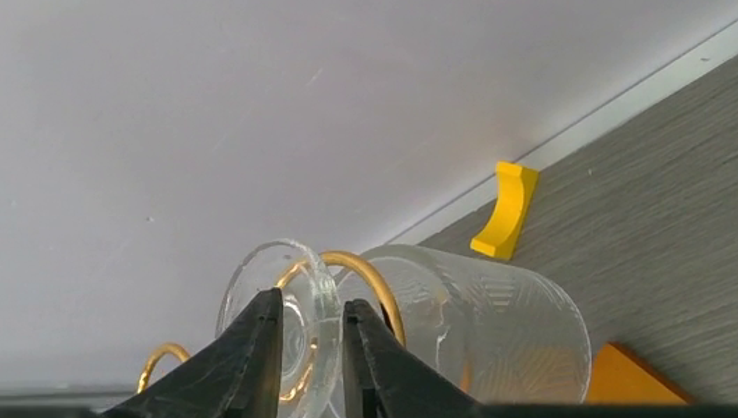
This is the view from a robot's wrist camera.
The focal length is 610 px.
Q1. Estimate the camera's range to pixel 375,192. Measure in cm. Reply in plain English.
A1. I'd estimate 52.3 cm.

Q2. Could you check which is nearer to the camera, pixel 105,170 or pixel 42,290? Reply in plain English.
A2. Looks like pixel 105,170.

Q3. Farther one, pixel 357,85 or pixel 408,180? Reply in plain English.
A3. Pixel 408,180, by depth.

